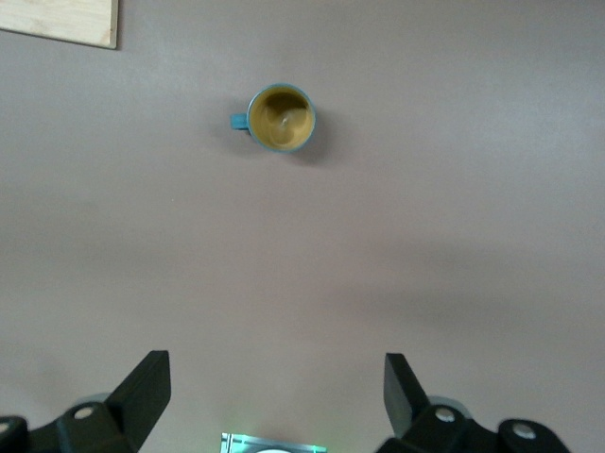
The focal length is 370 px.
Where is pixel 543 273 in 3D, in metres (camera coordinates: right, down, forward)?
(0.382, 0.073, 0.581)

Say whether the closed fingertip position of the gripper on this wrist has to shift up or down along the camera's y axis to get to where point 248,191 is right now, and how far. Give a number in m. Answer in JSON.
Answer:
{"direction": "up", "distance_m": 0.116}

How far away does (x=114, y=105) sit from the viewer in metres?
0.533

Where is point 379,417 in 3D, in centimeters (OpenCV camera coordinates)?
(13.4, 34.1, 65.3)

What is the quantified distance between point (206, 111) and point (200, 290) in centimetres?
28.2

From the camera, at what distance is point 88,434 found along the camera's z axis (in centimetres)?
9.7

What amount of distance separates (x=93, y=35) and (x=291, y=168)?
32.8 centimetres

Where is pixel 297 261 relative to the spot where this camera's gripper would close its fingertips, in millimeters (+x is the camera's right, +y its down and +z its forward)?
(-1, -6, 421)

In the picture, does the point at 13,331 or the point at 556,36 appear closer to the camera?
the point at 556,36

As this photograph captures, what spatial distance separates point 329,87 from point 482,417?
2.044ft

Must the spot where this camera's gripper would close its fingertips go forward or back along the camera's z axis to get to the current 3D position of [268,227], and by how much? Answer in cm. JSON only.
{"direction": "forward", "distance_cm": 40.9}

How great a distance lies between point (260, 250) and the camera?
581 millimetres

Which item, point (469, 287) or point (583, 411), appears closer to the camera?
point (469, 287)

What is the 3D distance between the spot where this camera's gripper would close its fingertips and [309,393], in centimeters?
53.3

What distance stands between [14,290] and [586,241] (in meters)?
0.932

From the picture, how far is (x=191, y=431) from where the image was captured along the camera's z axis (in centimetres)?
66.8

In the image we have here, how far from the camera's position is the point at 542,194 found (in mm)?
551

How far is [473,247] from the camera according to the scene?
1.882 ft

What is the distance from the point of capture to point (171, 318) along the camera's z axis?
2.011ft

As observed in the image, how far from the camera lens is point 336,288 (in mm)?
594

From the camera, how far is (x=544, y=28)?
1.631 ft

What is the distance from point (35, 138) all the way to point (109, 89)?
0.140 m

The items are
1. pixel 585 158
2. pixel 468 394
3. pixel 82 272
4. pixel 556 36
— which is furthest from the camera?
pixel 468 394

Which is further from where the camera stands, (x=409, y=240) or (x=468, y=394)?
(x=468, y=394)

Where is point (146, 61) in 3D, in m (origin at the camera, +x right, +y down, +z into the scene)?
(-0.227, -0.238, 0.518)

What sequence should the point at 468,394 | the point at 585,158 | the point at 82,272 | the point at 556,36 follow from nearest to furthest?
the point at 556,36, the point at 585,158, the point at 82,272, the point at 468,394

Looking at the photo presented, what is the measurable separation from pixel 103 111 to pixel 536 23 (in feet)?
2.049
